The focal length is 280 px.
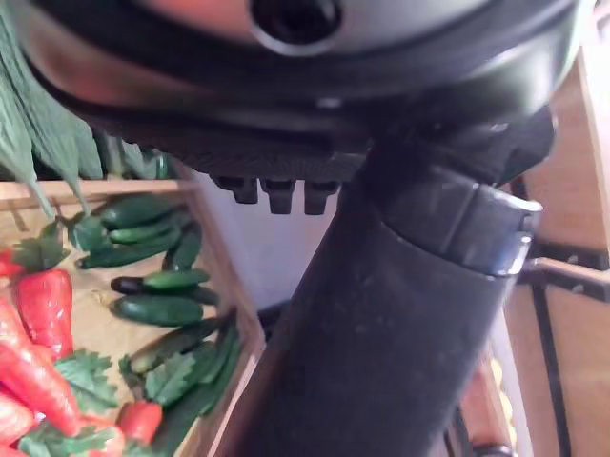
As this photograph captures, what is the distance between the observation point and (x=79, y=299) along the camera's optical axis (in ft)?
1.088

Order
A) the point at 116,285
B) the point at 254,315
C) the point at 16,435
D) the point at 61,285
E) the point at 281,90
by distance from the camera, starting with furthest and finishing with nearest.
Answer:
the point at 254,315, the point at 116,285, the point at 61,285, the point at 16,435, the point at 281,90

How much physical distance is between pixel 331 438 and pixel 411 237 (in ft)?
0.138

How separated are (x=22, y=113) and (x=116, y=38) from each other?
38.7 centimetres

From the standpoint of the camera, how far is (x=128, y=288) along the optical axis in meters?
0.399

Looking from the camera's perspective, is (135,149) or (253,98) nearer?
(253,98)

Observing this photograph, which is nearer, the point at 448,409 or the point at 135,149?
the point at 448,409

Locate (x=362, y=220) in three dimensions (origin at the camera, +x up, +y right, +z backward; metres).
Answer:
(0.005, 0.009, -0.055)

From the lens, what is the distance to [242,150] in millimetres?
61

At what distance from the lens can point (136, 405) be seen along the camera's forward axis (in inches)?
13.48

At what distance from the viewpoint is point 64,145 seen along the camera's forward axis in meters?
0.331

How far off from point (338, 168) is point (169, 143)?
39 millimetres

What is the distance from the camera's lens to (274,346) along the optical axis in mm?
62

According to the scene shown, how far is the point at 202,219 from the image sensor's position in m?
0.617

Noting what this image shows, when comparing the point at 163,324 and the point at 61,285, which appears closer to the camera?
the point at 61,285

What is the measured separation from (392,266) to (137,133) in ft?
0.179

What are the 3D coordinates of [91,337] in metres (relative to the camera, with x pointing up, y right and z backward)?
(-0.108, -0.264, -0.334)

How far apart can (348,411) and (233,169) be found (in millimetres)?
66

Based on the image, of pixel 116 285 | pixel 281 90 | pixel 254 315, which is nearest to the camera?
pixel 281 90

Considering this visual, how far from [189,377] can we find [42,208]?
11.39 inches

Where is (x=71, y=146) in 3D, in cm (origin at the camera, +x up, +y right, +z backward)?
(12.0, -29.6, -34.1)

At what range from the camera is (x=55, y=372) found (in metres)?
0.248

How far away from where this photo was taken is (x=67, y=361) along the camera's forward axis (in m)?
0.280
